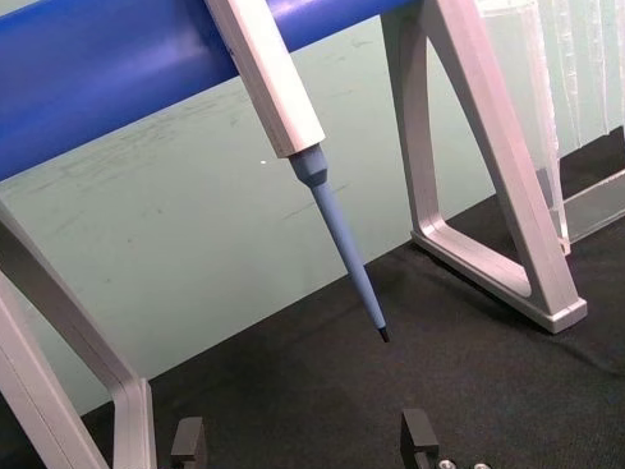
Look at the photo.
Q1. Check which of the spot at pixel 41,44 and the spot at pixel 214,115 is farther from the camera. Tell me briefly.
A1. The spot at pixel 214,115 sits farther back.

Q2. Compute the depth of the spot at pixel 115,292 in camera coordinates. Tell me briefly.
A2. Roughly 65.8 centimeters.

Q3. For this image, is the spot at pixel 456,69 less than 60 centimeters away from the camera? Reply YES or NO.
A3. YES

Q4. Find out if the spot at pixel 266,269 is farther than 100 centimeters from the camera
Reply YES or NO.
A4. NO

